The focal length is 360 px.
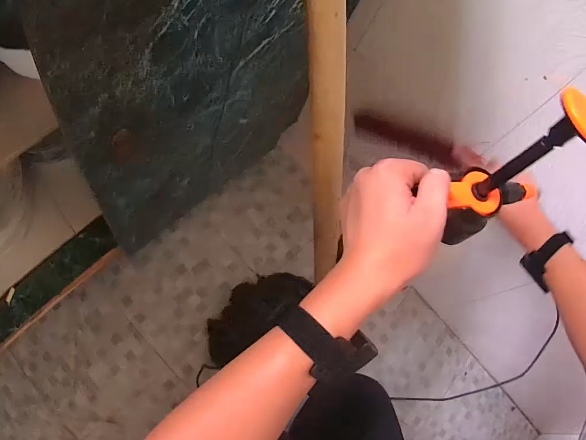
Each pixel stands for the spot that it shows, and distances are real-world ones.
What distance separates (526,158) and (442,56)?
0.349 m

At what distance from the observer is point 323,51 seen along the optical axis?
0.834 feet

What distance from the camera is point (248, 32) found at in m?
0.358

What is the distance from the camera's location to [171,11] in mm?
244

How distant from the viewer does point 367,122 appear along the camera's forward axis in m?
0.649

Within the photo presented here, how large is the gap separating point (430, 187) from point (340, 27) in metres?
0.135

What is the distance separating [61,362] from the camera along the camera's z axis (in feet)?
2.069

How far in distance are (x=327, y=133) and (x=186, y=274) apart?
0.577 meters

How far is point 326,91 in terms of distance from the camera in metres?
0.283

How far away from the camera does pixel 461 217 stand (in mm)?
286

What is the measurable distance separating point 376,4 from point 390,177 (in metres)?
0.417

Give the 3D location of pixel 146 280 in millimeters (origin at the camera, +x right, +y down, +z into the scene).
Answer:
(-328, 137, 752)

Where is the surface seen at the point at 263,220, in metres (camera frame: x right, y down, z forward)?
(-0.074, 0.001, 0.894)

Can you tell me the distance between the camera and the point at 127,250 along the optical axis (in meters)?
0.599

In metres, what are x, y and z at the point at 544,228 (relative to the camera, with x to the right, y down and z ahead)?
(0.340, 0.015, 0.397)

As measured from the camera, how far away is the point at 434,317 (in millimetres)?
924
